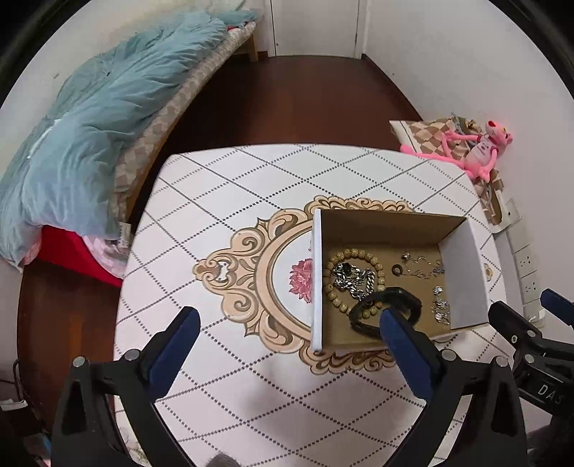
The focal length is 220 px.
quick q: the spot at pixel column 150, row 235 under 640 mm from the cam?
yes
quick q: the spot at pixel column 382, row 260 under 200 mm from the cam?
no
quick q: the spot at pixel column 225, row 258 under 520 mm from the cam?
yes
quick q: the spot at pixel column 370, row 224 under 98 mm from the cam?
no
quick q: the spot at pixel column 328, row 309 under 96 mm from the cam?
no
quick q: the spot at pixel column 417, row 84 under 2000 mm from the cam?
yes
For this image, determine the depth of the spot at pixel column 399, row 331. Report lengths in millimetres. Answer in a sentence.
I'd say 88 mm.
